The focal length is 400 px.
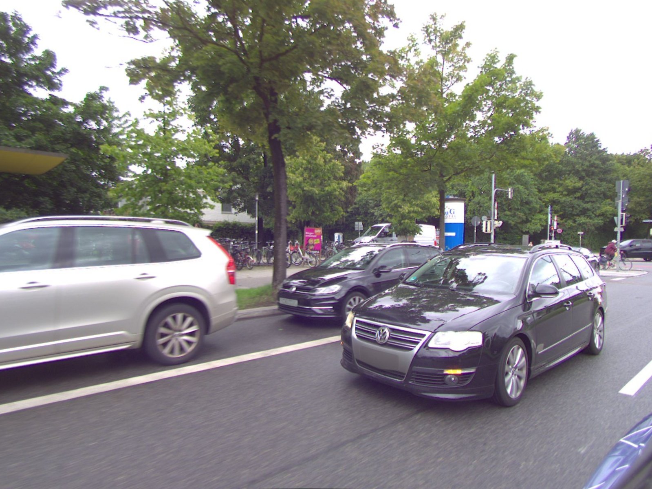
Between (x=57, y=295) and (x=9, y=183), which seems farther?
(x=9, y=183)

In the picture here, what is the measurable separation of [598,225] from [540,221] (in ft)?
23.6

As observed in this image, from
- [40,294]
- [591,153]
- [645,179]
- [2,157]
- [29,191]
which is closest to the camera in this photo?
[40,294]

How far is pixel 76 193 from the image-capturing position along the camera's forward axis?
19.5 m

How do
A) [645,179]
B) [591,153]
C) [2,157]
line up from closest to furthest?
[2,157], [645,179], [591,153]

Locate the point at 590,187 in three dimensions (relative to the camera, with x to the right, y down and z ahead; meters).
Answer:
(33.63, -7.03, 52.96)

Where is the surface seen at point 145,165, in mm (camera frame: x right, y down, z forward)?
(-6703, -2818, 14668)

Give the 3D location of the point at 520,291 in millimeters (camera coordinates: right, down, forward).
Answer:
(1988, 467, 4245)

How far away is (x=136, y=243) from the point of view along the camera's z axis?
476cm

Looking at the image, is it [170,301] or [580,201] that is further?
[580,201]

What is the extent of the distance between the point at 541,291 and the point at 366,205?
61.2 meters

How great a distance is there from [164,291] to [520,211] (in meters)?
51.9

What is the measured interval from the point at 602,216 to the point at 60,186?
57.0 metres

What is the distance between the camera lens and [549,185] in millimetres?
55081

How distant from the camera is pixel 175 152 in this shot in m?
13.8

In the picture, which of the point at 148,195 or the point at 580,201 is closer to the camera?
the point at 148,195

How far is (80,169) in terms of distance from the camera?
71.8 feet

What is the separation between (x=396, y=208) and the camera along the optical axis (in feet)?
85.4

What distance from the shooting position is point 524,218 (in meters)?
51.0

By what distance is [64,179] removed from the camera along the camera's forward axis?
18.1 m

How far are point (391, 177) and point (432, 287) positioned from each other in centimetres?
864

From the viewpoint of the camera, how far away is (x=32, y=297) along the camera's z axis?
389 centimetres

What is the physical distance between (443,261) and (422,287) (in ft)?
3.84
